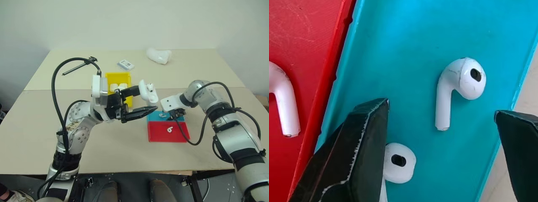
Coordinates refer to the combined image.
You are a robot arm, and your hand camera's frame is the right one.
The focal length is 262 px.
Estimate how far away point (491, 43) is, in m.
0.115
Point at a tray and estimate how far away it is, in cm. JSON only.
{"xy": [415, 8], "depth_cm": 10.7}
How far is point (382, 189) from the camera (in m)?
0.102
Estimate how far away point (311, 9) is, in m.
0.103
